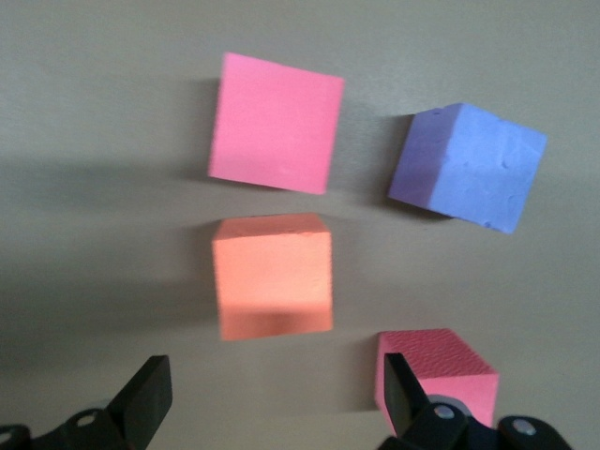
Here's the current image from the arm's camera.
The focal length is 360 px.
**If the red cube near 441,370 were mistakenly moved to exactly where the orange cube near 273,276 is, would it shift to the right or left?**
Left

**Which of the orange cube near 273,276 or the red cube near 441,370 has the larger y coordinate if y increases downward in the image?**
The red cube

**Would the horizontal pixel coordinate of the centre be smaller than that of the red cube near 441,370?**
Yes

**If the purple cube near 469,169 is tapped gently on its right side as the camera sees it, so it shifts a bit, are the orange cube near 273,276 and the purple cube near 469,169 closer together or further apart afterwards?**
Closer together

